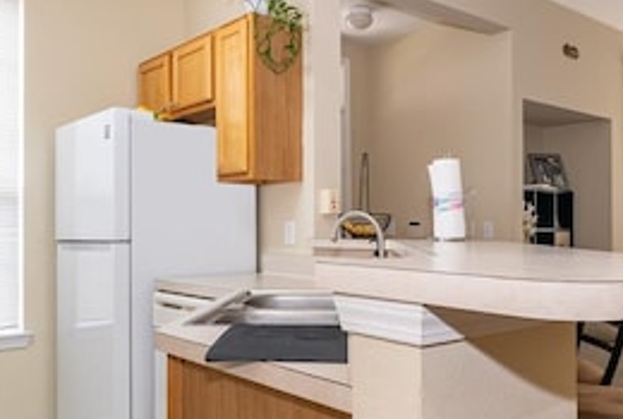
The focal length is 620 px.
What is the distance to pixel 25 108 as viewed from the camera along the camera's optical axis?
338 cm

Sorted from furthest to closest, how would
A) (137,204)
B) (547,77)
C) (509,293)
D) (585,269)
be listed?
(547,77)
(137,204)
(585,269)
(509,293)

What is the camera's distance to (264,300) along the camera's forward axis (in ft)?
5.42

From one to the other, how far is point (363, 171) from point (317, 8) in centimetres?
247

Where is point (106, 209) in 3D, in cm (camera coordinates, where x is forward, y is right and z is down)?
(292, -97, 0)

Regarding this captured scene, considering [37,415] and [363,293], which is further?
[37,415]

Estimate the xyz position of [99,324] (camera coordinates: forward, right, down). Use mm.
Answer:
(2963, -1018, 555)

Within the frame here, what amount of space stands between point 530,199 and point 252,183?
275 cm

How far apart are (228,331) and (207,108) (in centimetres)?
238

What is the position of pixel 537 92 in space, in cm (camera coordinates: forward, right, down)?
(445, 162, -83)

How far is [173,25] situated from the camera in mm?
3961

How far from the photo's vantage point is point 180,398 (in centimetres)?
137

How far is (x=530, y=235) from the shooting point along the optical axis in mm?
4946

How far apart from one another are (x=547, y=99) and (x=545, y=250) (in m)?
3.50

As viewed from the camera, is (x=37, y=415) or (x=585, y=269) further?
(x=37, y=415)

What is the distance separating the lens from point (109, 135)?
9.48 feet

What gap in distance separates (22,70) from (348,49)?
2.87 meters

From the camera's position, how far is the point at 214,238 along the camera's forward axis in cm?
323

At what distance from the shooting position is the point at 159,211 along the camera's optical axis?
3.01 metres

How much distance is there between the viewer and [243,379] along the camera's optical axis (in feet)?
3.80

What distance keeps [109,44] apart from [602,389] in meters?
3.16

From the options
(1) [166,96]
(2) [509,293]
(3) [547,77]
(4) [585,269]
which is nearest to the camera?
(2) [509,293]
